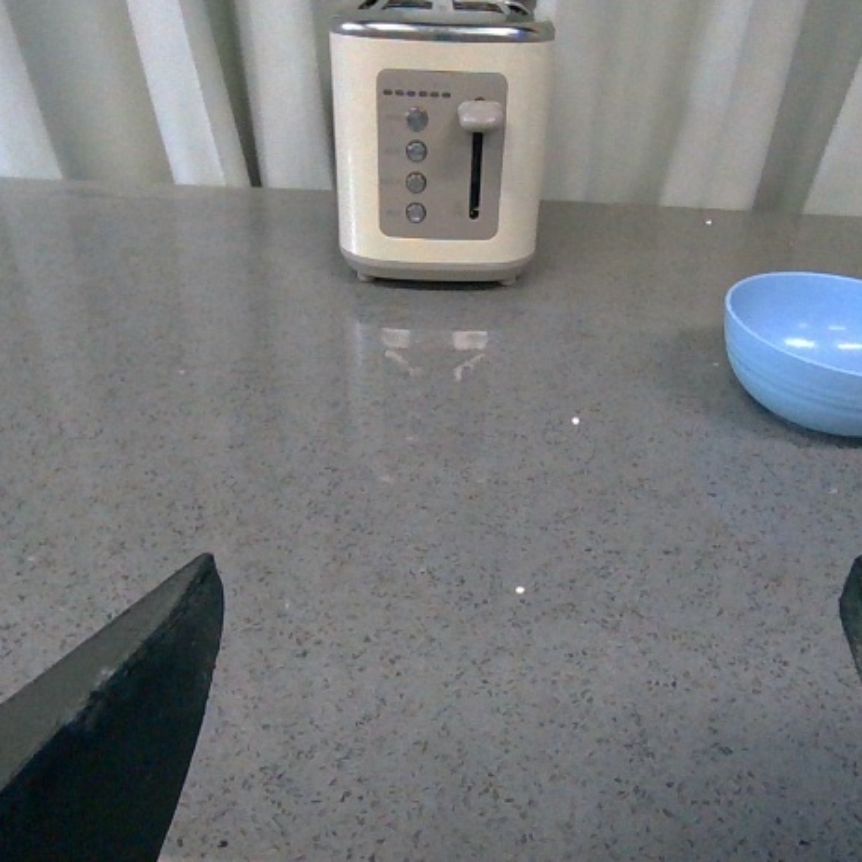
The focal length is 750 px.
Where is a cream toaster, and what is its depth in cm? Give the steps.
Location: (442, 80)
Endpoints: (336, 135), (543, 142)
Apparent size = √((543 − 336)² + (142 − 135)²) = 207 px
Physical size ≈ 14.1 cm
Depth = focal length × physical size / apparent size = 750 × 14.1 / 207 = 51.1 cm
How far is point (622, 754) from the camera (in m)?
0.240
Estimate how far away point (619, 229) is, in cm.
72.4
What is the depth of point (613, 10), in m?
0.678
